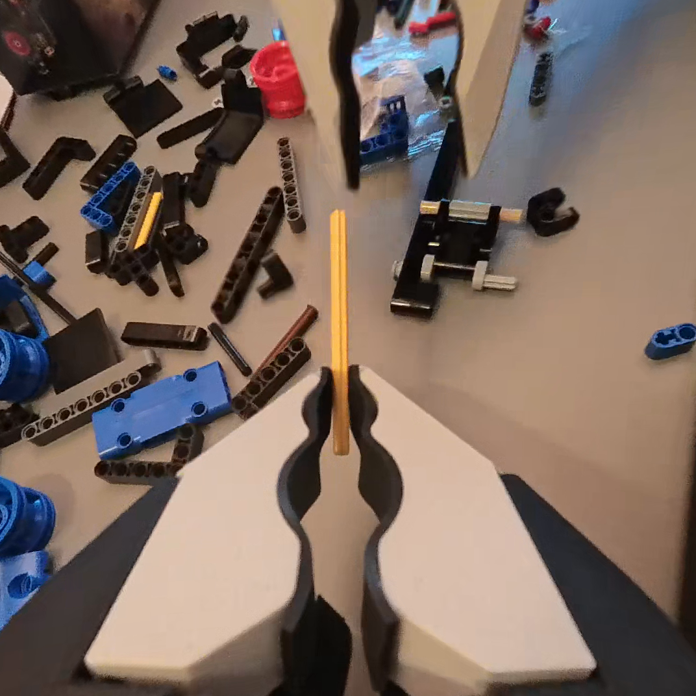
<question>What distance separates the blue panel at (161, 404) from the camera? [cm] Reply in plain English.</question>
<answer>I'd estimate 20.6 cm.</answer>
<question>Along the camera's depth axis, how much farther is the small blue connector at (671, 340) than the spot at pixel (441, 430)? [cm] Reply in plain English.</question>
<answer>Just about 7.4 cm.</answer>
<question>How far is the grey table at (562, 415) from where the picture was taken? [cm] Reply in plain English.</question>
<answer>Roughly 17.9 cm.</answer>
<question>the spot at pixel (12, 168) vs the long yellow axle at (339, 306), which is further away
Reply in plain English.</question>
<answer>The spot at pixel (12, 168) is the farther one.</answer>
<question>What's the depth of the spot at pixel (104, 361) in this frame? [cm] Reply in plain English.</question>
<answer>It's about 22.5 cm away.</answer>
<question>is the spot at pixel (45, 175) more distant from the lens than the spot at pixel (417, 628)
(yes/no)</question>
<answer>Yes</answer>
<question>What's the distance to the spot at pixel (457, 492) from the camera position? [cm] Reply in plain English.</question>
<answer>Approximately 8.8 cm.</answer>
